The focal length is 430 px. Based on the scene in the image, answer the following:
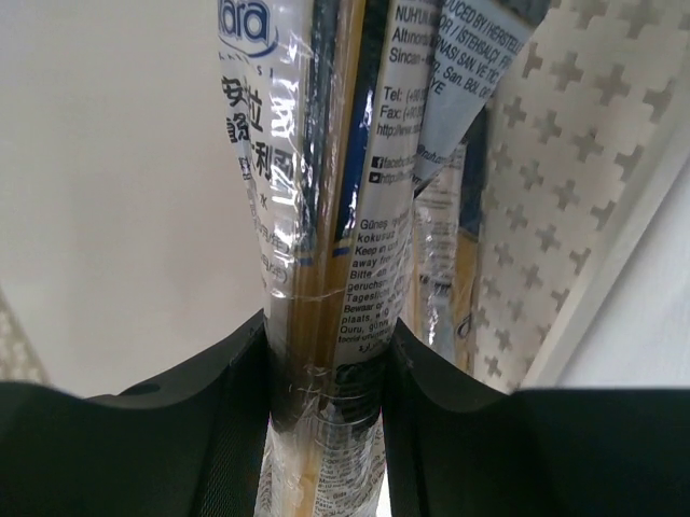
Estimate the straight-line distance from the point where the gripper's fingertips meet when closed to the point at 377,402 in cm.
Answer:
4.4

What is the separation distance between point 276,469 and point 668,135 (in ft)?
0.594

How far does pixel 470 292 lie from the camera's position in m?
0.265

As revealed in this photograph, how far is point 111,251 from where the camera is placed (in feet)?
1.393

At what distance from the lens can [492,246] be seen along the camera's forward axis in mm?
250

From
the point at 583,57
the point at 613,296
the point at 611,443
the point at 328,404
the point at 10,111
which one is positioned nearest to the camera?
the point at 611,443

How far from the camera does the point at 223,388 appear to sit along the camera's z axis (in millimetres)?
78

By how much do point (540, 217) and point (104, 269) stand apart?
0.402m

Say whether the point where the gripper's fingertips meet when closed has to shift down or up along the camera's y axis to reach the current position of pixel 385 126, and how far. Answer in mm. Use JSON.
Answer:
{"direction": "up", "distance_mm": 40}

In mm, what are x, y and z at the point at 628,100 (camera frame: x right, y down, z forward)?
(111, -63, 164)

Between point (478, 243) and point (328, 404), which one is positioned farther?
point (478, 243)

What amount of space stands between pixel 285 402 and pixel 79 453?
2.84 inches

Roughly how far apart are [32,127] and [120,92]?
0.270ft

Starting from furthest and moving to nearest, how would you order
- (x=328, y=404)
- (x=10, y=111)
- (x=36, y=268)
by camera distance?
(x=36, y=268) > (x=10, y=111) > (x=328, y=404)

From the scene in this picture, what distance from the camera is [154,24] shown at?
0.410 meters

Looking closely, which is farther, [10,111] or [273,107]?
[10,111]

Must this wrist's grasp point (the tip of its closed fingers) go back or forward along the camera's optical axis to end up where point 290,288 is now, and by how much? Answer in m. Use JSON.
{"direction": "back", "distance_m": 0.059}

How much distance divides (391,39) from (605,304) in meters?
0.225

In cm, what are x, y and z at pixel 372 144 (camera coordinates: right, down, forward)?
(0.5, -2.1, 7.5)

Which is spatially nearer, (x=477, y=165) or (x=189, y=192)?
(x=477, y=165)

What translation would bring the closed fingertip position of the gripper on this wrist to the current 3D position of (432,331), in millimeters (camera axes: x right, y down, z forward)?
(62, 27, 123)

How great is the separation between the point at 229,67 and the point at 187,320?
0.434 meters

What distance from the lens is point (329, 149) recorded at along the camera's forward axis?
0.076 m

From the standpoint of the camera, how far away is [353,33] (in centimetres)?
6.6

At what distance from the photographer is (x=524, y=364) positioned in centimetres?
25.1

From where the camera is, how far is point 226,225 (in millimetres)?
478

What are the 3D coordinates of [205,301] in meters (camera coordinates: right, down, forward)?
(-0.158, 0.044, 0.479)
